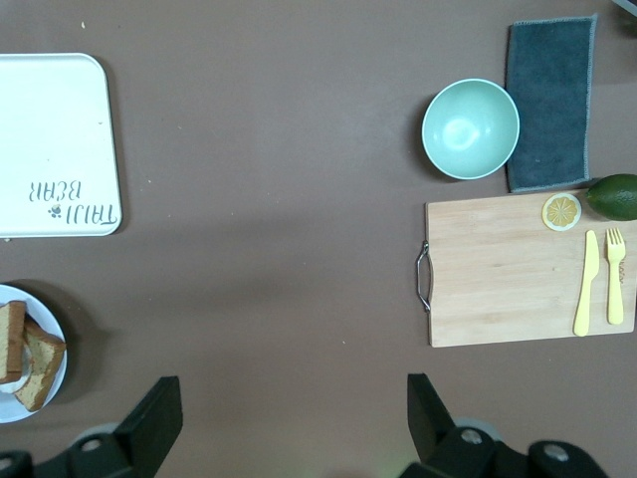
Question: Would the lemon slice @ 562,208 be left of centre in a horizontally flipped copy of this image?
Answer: yes

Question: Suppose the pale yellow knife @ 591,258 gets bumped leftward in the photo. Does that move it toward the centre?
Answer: yes

